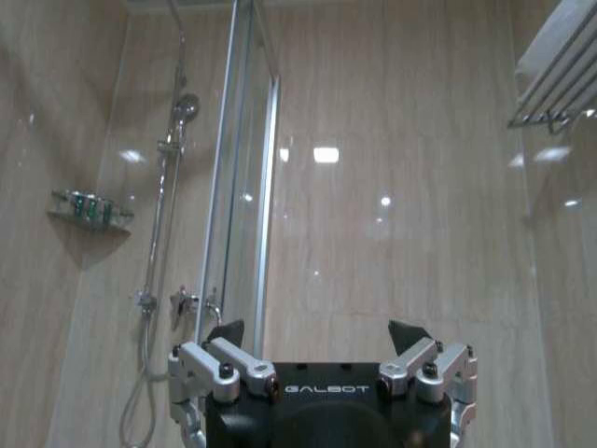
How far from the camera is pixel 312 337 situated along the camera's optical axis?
1174mm

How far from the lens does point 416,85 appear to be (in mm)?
1355

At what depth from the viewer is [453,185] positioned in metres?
1.239

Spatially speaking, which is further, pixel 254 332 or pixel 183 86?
pixel 183 86

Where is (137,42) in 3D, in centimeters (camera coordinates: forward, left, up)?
(157.7, 87.1, 73.1)

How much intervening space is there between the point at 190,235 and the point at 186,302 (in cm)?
24.0

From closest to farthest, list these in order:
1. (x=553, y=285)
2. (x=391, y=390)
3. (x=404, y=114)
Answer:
(x=391, y=390) → (x=553, y=285) → (x=404, y=114)

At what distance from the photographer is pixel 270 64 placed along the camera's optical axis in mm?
1370

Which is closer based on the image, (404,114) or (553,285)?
(553,285)

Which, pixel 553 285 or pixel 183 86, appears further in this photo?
pixel 183 86

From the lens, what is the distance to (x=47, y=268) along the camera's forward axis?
1188 mm

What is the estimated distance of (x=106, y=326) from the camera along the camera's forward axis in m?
1.267

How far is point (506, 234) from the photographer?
117.0 centimetres

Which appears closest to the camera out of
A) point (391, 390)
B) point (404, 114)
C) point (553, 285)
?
point (391, 390)

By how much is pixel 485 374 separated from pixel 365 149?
77.6 cm

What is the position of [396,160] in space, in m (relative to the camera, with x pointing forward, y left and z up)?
(1.291, -0.399, 0.219)

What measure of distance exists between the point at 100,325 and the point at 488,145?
1.723m

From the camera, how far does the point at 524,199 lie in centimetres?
118.9

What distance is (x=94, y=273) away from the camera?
1.324 metres

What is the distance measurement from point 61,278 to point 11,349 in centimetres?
24.2

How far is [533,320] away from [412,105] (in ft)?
2.576

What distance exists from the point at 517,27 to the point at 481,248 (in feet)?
2.575

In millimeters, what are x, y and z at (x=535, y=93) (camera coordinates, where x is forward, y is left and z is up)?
(913, -703, 305)
